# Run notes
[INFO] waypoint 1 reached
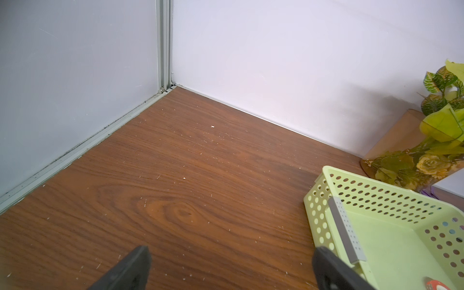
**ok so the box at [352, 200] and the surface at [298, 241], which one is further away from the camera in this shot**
The box at [352, 200].

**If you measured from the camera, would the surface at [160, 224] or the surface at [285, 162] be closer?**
The surface at [160, 224].

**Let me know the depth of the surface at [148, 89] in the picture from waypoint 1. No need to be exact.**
48 cm.

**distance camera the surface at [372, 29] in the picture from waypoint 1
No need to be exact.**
38 cm.

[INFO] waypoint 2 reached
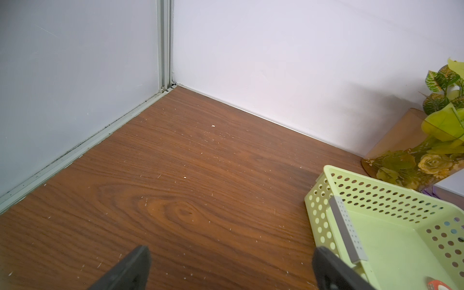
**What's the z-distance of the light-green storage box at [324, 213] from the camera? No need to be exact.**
25 cm.

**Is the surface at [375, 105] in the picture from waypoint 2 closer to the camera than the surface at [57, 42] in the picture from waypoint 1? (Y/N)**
N.

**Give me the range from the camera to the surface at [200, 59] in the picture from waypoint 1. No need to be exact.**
49 cm.

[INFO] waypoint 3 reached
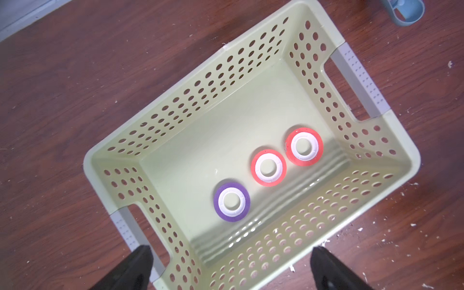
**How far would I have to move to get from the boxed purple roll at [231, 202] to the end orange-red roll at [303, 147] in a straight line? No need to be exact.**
14 cm.

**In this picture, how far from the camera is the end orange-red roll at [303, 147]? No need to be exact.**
25 cm.

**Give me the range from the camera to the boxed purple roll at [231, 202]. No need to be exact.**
25 cm.

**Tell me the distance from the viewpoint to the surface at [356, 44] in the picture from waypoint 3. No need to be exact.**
26 cm.

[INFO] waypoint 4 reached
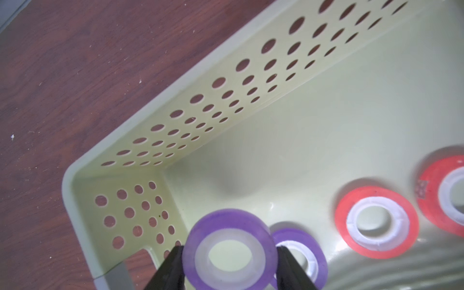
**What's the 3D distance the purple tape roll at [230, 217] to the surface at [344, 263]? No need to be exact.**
13 cm.

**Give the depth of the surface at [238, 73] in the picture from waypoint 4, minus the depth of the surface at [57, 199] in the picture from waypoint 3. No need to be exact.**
-17 cm.

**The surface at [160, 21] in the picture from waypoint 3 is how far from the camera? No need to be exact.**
26 cm.

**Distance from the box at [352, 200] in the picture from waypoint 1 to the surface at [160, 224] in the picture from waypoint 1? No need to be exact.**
35 cm.

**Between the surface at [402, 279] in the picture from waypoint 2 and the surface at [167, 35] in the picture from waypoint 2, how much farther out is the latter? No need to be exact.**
19 cm.

